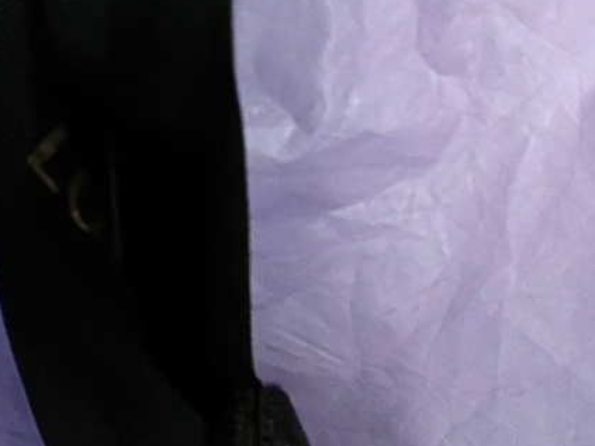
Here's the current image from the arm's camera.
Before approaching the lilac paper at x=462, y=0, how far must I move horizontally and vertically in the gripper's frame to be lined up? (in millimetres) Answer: 32 mm to the right, then 83 mm up
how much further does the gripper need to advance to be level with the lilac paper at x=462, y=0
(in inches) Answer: 0.3 in
